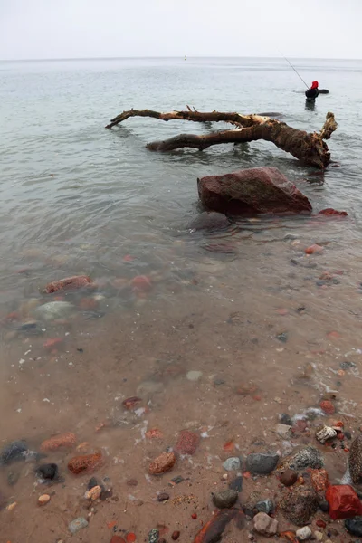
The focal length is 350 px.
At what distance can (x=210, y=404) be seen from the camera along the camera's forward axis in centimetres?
409

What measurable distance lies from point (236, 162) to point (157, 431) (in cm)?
1212

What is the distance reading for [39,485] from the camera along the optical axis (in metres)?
3.34

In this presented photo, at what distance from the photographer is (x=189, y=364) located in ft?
15.4

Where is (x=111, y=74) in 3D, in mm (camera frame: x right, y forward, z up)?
(-14771, 74875, 41997)

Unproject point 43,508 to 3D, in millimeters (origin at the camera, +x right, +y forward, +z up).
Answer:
(-1227, 3141, -2118)

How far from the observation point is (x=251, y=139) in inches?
571

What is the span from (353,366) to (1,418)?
14.0ft

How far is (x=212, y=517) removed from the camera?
2951mm

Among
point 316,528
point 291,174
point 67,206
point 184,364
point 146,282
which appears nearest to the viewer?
point 316,528

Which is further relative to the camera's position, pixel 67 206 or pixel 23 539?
pixel 67 206

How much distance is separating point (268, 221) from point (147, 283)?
12.9 ft

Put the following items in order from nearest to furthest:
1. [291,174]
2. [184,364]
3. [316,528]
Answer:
[316,528], [184,364], [291,174]

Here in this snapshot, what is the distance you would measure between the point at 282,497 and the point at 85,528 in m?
1.69

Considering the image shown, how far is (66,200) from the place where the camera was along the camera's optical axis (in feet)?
33.9

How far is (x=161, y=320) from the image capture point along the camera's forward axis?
218 inches

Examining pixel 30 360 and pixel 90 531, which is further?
pixel 30 360

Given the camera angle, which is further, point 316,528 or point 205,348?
point 205,348

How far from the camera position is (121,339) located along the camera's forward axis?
519 centimetres

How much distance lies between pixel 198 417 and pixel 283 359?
4.62 feet

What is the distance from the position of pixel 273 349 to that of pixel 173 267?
9.17 feet

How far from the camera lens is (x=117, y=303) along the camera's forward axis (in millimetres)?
5945

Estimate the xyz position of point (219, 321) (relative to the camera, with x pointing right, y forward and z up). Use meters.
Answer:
(0.59, 5.41, -0.77)
